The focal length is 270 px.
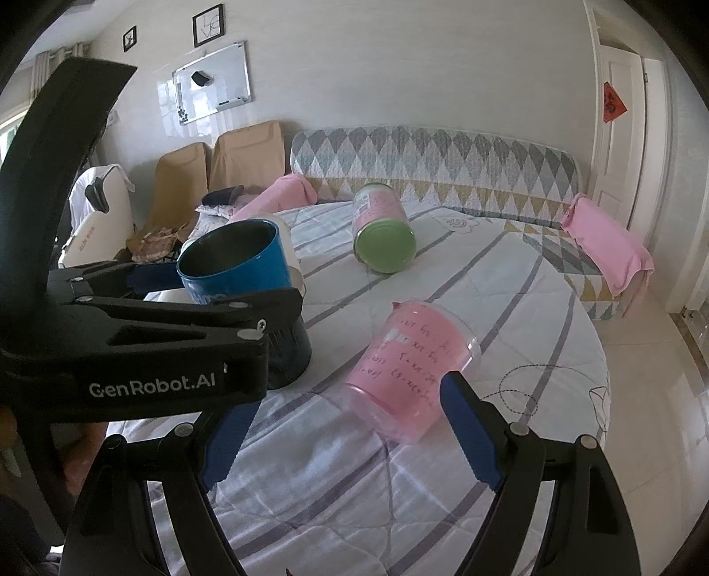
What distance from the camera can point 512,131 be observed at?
1059 mm

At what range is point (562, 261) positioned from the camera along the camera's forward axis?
0.85 m

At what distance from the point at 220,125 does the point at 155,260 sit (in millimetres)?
909

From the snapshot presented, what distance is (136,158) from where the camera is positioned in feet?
4.69

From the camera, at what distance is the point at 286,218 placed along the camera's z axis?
1.417 feet

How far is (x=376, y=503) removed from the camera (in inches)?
4.76

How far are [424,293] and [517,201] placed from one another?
123.5cm

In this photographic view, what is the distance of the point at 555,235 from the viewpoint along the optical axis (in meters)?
1.02

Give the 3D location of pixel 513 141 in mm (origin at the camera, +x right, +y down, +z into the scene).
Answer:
(841, -833, 1030)

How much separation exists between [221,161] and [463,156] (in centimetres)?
134.2

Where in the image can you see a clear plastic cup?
[408, 372]

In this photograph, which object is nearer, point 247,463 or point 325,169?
point 247,463

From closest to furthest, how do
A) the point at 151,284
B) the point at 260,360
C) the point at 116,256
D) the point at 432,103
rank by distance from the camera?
1. the point at 260,360
2. the point at 151,284
3. the point at 432,103
4. the point at 116,256

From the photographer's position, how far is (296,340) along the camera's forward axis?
17.9 centimetres

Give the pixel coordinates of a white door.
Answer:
[621, 133]

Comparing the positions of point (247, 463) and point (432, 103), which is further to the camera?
point (432, 103)

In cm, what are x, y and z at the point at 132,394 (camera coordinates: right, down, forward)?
(-5.3, 2.2, 4.9)

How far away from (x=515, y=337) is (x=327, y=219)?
31.3cm

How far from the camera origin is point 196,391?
60 millimetres
